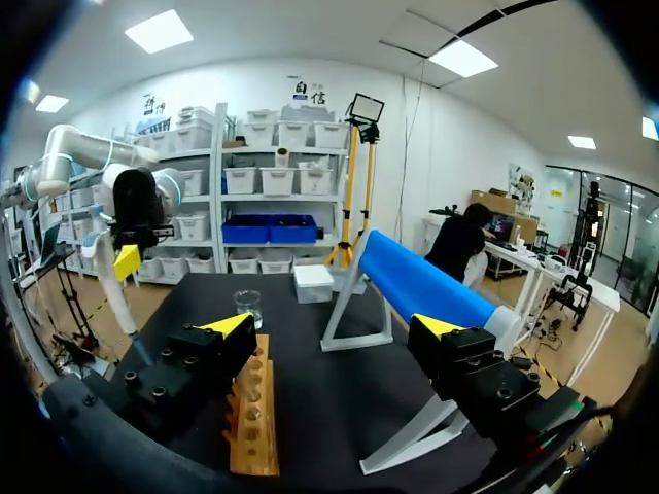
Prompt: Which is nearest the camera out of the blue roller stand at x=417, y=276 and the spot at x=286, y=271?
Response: The blue roller stand at x=417, y=276

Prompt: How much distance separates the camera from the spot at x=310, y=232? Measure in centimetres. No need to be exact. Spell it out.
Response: One hundred eighty-seven centimetres

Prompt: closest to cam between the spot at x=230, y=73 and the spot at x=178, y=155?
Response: The spot at x=178, y=155

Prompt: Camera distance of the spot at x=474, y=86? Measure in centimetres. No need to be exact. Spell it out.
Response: One hundred eighty-nine centimetres

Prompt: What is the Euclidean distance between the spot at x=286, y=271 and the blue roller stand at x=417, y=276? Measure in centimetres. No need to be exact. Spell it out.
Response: One hundred ninety-five centimetres

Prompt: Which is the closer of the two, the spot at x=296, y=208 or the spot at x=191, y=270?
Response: The spot at x=191, y=270

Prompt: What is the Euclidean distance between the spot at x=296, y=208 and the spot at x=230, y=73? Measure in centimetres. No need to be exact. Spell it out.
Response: One hundred eighty-seven centimetres

